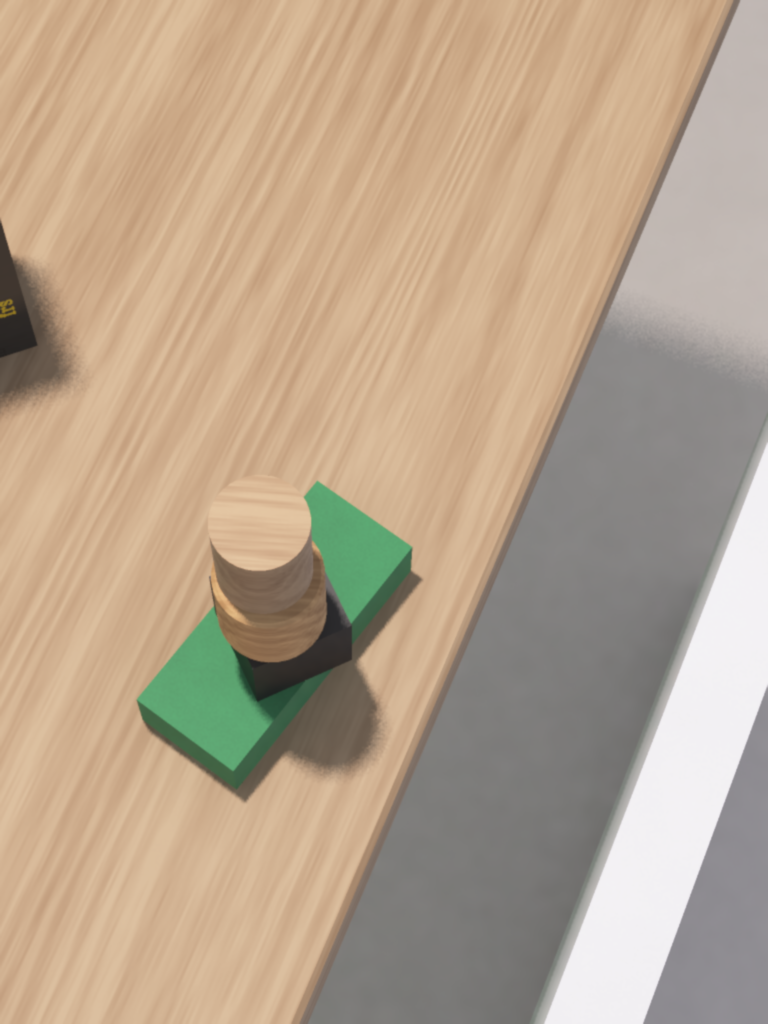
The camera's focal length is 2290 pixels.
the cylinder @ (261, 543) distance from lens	582 mm
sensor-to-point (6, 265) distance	677 mm
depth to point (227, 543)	582 mm
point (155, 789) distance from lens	675 mm
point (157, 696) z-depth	665 mm
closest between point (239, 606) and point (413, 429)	point (239, 606)
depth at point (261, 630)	611 mm
